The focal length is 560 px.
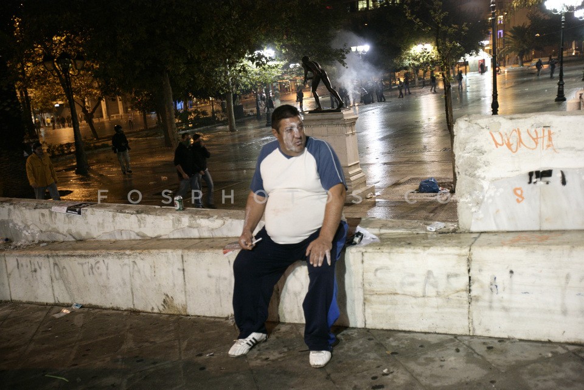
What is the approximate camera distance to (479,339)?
154 inches

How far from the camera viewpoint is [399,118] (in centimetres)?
2609

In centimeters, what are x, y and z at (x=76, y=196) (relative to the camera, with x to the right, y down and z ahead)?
(-573, 4, 1489)

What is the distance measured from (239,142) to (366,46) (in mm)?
21106

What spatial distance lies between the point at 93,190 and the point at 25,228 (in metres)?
9.25

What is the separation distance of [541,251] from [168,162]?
17.5 meters

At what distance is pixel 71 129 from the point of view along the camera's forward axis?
169 ft

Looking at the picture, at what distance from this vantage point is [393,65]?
1941 inches

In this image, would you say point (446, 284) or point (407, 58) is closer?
point (446, 284)

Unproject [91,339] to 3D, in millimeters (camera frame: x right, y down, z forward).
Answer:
(-1705, 1224, 4754)

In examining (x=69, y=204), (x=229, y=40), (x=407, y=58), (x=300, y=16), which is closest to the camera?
(x=69, y=204)

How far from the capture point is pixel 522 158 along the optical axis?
4.08 meters

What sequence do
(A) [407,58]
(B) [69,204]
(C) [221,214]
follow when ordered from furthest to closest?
(A) [407,58]
(B) [69,204]
(C) [221,214]

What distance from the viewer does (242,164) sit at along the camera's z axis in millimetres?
17281

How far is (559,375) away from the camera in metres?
3.33

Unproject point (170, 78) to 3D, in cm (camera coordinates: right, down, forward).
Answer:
(-470, -449, 2166)

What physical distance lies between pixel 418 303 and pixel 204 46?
1283cm

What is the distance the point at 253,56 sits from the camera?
1995 cm

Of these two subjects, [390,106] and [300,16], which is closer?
[300,16]

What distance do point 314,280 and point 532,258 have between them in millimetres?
1455

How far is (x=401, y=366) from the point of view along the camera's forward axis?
3693mm

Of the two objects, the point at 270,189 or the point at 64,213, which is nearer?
the point at 270,189

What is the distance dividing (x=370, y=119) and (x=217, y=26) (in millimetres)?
13429
